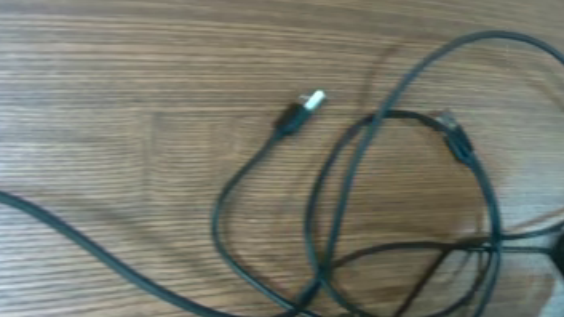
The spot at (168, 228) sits 0.256 m from the camera.
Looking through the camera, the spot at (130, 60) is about 0.262 m away.
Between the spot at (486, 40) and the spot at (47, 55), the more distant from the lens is the spot at (486, 40).
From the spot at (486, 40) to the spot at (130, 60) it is 0.208 m.
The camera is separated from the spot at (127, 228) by 0.252 m.
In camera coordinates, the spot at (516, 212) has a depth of 0.302 m.
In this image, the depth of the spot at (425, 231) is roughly 0.286 m.
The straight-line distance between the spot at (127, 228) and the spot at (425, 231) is 0.155 m.
